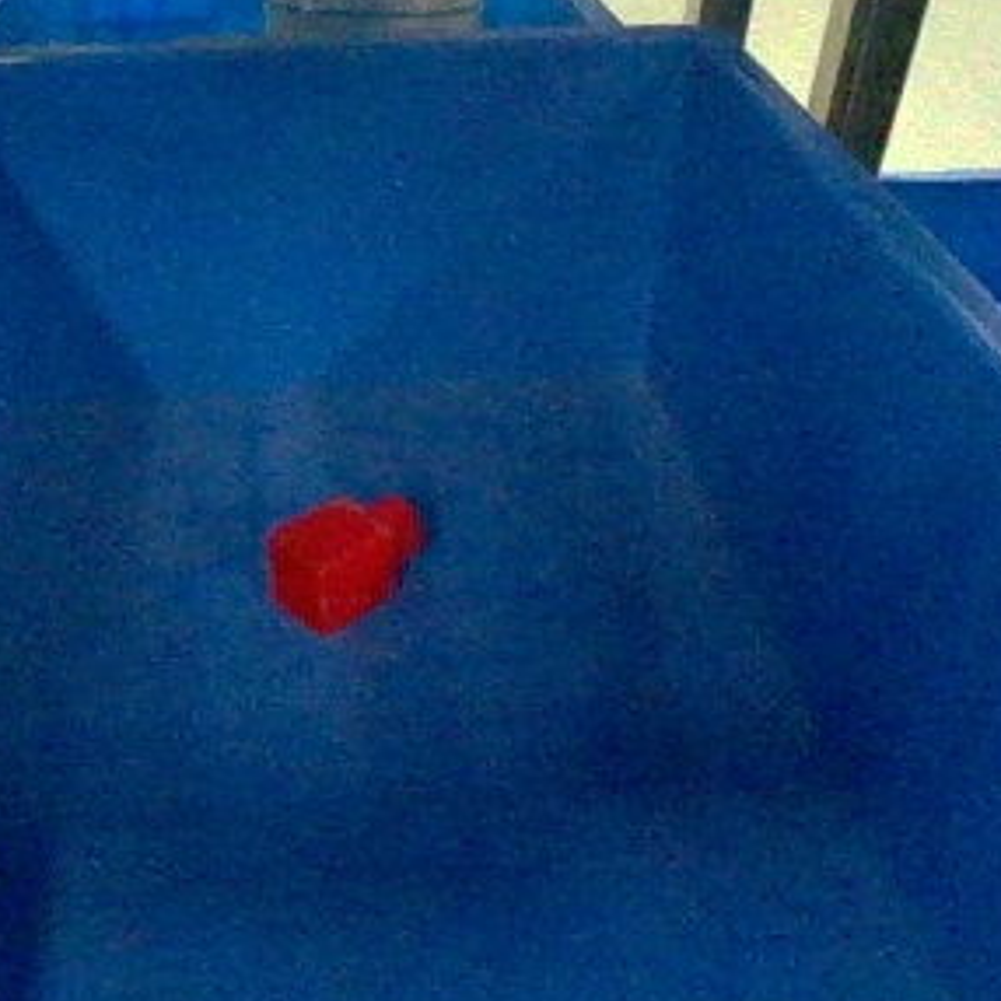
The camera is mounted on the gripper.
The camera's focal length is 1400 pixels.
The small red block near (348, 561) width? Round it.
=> 2 inches
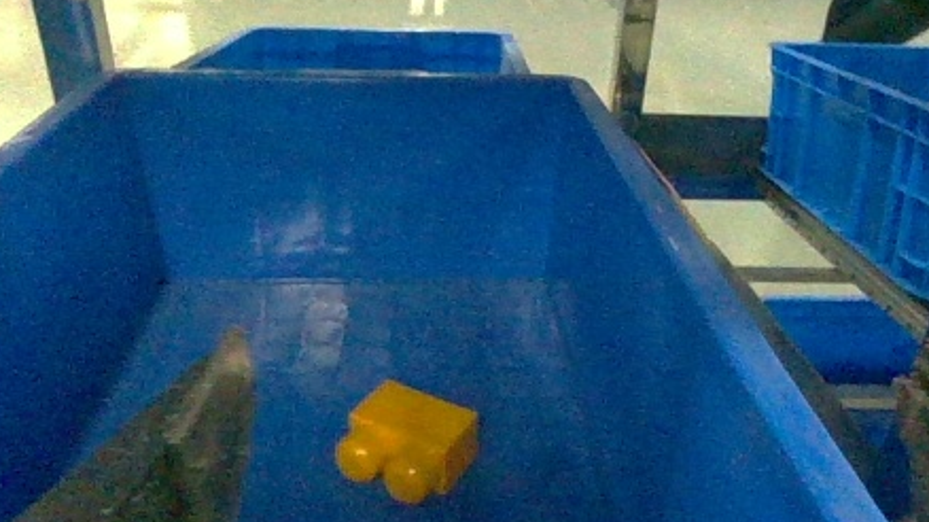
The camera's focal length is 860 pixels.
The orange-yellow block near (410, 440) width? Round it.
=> 3 inches
